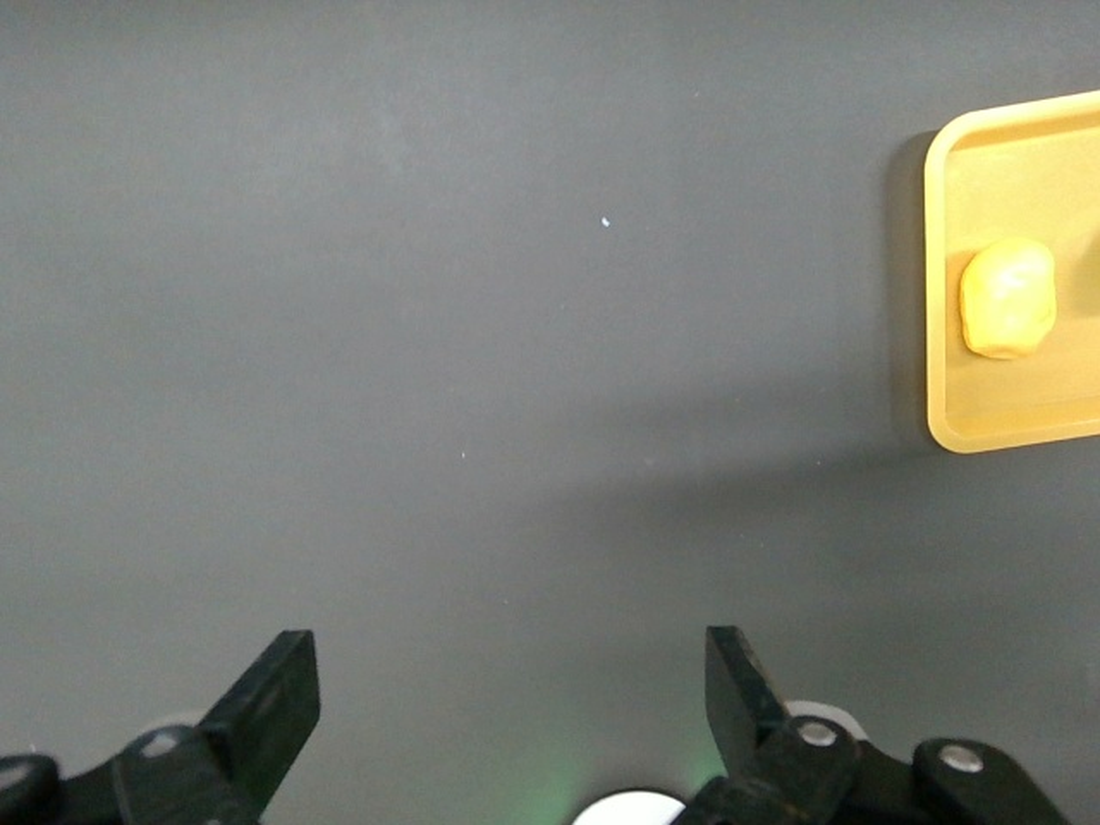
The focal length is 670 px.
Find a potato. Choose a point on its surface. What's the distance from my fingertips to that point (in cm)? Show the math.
Where the fingertips would meet: pixel (513, 671), depth ≈ 16.4 cm
Potato: pixel (1008, 296), depth ≈ 50.1 cm
Ahead = object depth − fingertip depth = 50.1 − 16.4 = 33.7 cm
Right of the fingertips ≈ 35.4 cm
Down from the fingertips ≈ -15.6 cm
Straight-line distance = √(ahead² + right² + down²) = √(33.7² + 35.4² + (-15.6)²) = 51.3 cm
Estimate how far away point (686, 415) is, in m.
0.57
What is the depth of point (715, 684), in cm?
14.4
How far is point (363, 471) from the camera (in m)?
0.58
